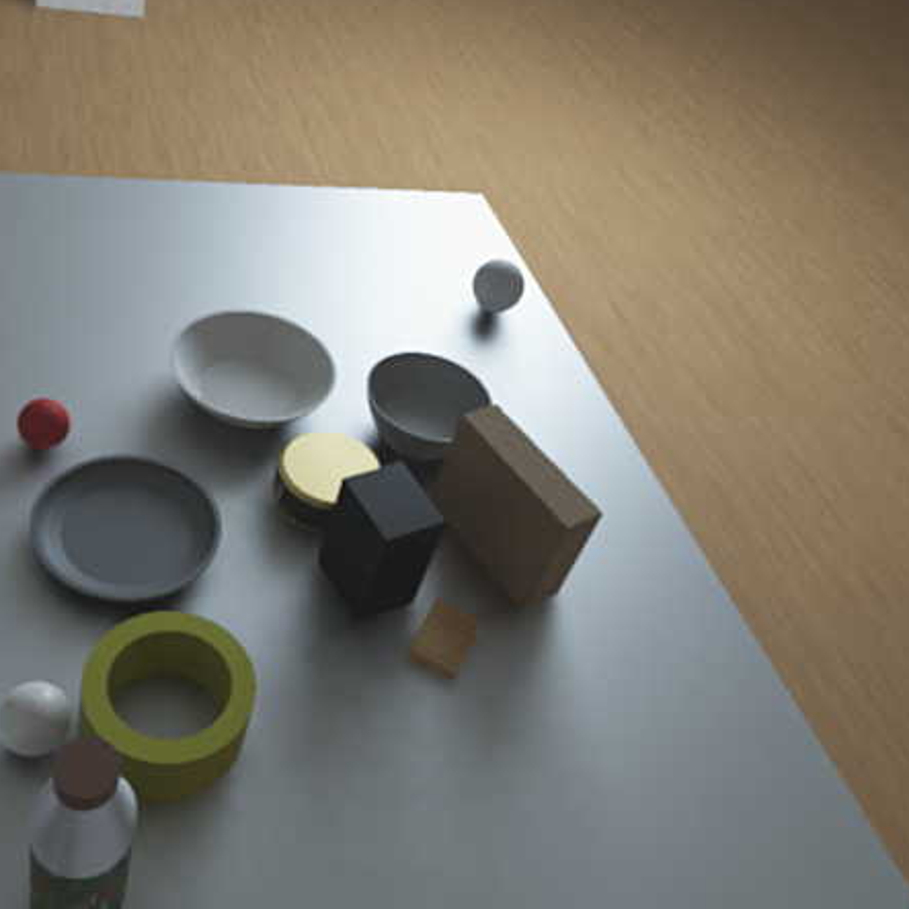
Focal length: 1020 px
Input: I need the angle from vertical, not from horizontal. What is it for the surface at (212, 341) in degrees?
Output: 40 deg
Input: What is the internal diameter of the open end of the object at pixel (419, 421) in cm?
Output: 11 centimetres
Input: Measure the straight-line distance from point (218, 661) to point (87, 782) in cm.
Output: 20 centimetres
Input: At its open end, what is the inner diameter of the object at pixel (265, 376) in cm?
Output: 14 centimetres
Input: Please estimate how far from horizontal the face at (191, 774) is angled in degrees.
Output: 90 deg
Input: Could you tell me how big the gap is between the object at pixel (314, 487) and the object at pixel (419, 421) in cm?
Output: 3 centimetres
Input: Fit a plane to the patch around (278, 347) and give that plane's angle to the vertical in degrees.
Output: 41 deg
